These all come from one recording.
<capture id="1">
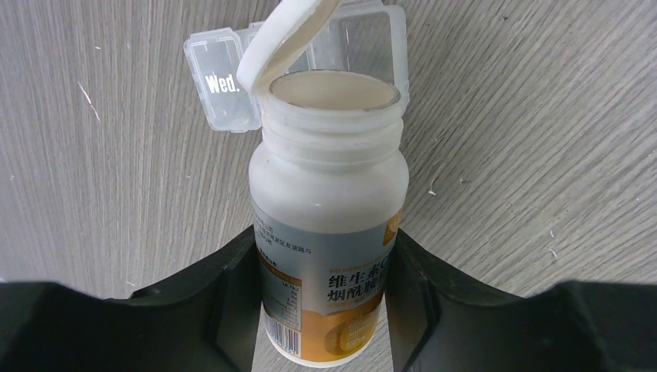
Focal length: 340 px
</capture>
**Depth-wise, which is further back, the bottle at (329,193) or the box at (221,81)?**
The box.

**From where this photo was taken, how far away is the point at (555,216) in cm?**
13.2 cm.

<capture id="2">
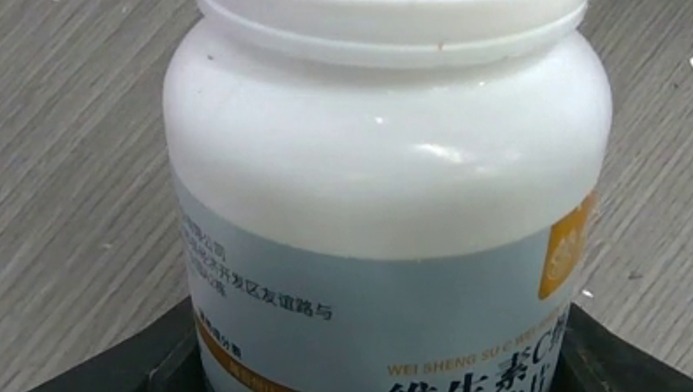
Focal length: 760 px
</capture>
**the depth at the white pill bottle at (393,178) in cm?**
6.6 cm.

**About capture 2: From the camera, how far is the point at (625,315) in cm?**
21.9 cm.

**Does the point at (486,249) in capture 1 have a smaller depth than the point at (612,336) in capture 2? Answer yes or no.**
No.

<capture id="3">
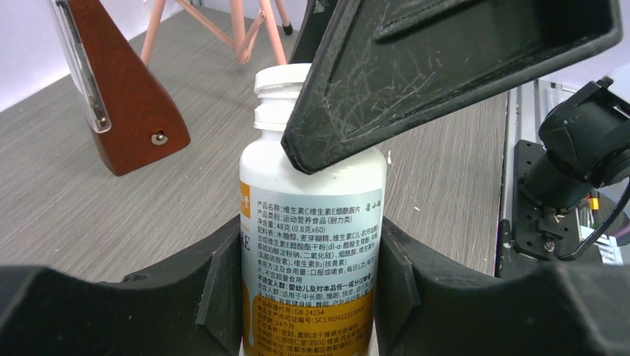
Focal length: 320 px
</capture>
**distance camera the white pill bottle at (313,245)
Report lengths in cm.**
9.5 cm.

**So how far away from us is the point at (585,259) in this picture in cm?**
35.4 cm.

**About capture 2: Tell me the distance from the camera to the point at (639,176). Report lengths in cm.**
22.7 cm.

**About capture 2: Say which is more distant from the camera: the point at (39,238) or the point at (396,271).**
The point at (39,238).

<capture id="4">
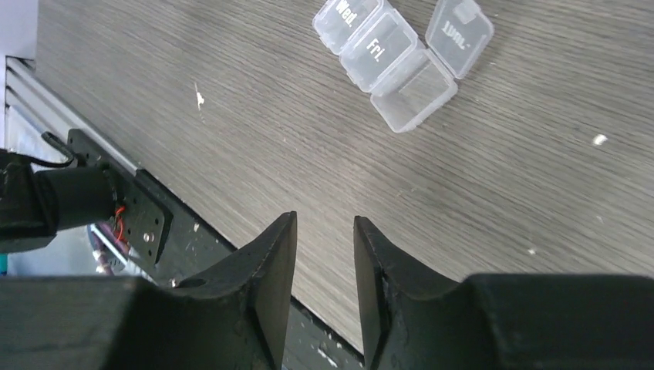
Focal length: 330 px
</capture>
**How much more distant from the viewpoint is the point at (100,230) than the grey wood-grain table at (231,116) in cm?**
14.2 cm.

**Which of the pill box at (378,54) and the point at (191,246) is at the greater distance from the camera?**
The point at (191,246).

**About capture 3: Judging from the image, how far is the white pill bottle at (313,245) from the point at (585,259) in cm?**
40.4 cm.

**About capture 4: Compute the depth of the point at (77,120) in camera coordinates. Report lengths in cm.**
40.0 cm.

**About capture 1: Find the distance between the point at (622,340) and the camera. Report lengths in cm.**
3.2 cm.

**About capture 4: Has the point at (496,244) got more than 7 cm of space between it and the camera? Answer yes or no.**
Yes.

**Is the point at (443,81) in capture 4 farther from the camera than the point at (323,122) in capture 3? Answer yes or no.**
Yes.

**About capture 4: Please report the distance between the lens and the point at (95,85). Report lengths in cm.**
37.4 cm.

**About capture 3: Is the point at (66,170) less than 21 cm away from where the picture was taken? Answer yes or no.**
No.

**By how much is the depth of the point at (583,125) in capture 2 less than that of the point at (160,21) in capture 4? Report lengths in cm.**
23.0 cm.

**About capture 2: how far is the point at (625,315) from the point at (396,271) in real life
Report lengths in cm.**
17.1 cm.

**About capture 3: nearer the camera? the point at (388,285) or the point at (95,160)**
The point at (388,285).

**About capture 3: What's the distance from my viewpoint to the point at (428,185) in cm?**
42.4 cm.

